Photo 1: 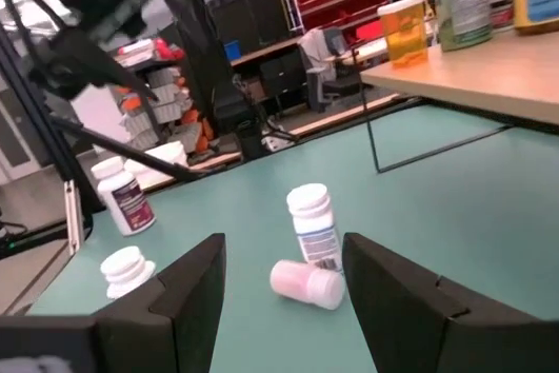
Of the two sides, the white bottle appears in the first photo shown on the left.
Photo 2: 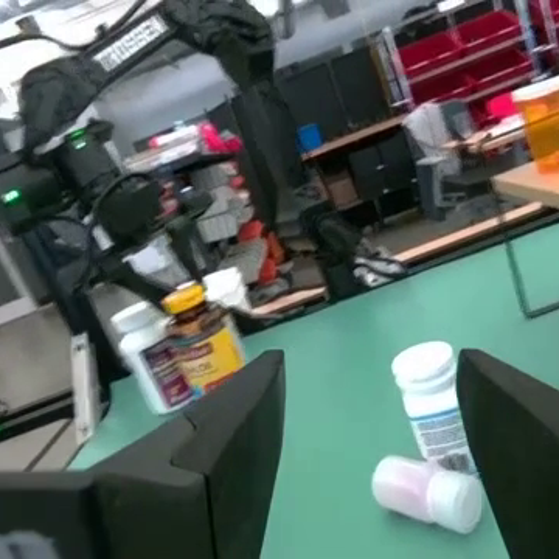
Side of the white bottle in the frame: left.
